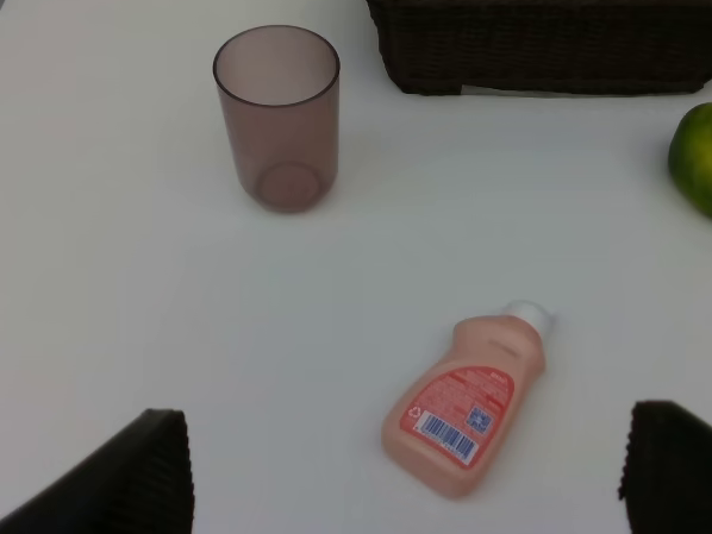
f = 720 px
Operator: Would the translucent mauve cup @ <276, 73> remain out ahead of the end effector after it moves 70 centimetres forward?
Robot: no
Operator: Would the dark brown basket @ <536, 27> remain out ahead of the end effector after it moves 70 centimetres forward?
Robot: no
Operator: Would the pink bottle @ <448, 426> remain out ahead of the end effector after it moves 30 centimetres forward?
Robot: no
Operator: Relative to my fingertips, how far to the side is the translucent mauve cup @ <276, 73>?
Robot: left by 0.068 metres
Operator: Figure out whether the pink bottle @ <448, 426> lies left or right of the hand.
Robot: right
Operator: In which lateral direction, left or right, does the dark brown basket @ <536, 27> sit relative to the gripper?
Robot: right
